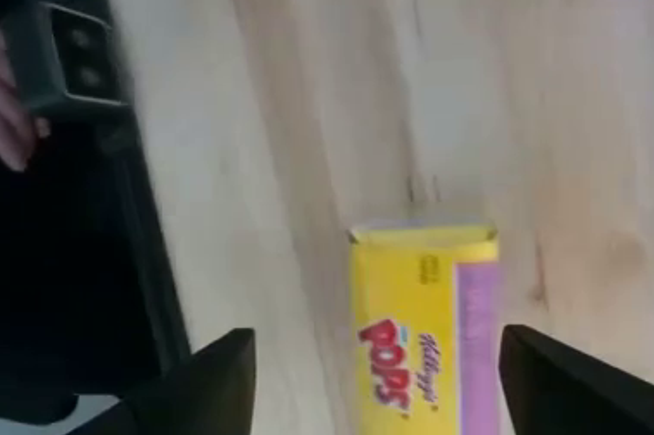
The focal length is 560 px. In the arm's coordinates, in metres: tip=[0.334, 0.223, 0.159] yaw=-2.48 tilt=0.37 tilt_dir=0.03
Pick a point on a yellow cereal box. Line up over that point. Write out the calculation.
Yellow cereal box: at (423, 264)
Where the gripper would land: (423, 317)
Gap right in the picture ≈ 0.000 m
Gap up in the picture ≈ 0.013 m
Picture right, in the arm's axes = (cos(yaw), sin(yaw)) = (cos(-2.48), sin(-2.48)) = (-0.789, -0.614)
Picture up, in the arm's axes = (-sin(yaw), cos(yaw)) = (0.614, -0.789)
Move = gap right × picture right + gap up × picture up = 0.000 × (-0.789, -0.614) + 0.013 × (0.614, -0.789) = (0.008, -0.010) m
Goal = tip + move = (0.334, 0.223) + (0.008, -0.010) = (0.342, 0.213) m
Distance to move = √(0.008² + (-0.010)²) = 0.013 m
Lined up before moving (within 0.02 m)? 0.013 < 0.02, so yes
